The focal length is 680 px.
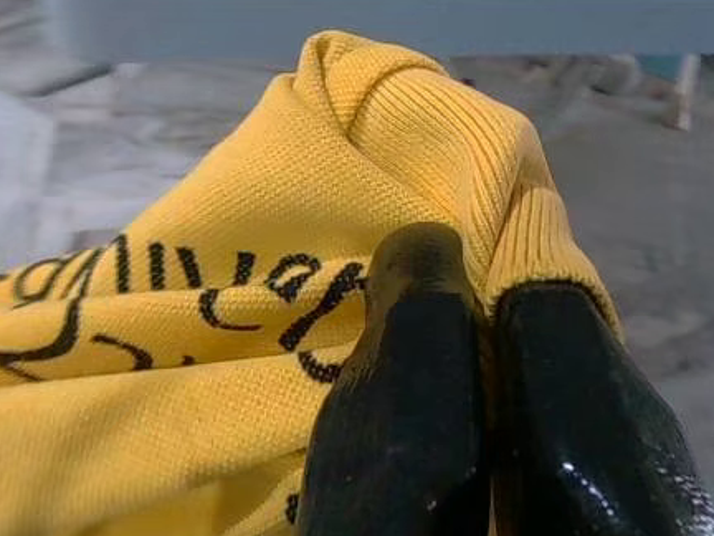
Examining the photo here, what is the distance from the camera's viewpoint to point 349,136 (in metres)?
0.114

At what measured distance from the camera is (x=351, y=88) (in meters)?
0.113

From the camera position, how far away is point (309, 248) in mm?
113

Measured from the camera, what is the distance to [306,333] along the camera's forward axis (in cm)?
11.0

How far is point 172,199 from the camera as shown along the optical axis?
4.55 inches

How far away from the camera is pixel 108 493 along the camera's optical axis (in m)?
0.101

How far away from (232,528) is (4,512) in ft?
0.105

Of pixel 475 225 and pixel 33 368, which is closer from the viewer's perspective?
pixel 475 225

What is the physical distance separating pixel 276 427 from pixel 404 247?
32 millimetres

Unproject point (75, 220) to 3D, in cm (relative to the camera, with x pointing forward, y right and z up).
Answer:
(122.5, -48.7, 8.4)

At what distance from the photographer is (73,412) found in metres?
0.104

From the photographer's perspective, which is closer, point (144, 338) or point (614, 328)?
point (614, 328)

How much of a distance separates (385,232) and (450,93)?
0.082ft

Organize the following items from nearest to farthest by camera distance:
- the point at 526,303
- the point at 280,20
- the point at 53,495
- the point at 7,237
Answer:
1. the point at 526,303
2. the point at 53,495
3. the point at 280,20
4. the point at 7,237

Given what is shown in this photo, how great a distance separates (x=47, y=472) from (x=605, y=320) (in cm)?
8.1

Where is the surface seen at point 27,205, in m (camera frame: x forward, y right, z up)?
(1.241, -0.575, 0.111)

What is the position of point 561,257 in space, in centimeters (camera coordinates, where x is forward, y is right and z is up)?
(8.0, 2.5, 0.1)

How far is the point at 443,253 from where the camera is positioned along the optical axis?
0.084 meters

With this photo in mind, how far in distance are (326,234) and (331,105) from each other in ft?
0.073

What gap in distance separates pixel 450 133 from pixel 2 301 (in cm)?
8.6

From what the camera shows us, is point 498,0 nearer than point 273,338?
No

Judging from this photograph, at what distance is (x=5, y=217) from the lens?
1217mm

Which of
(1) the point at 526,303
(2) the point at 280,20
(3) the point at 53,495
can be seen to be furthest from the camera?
(2) the point at 280,20
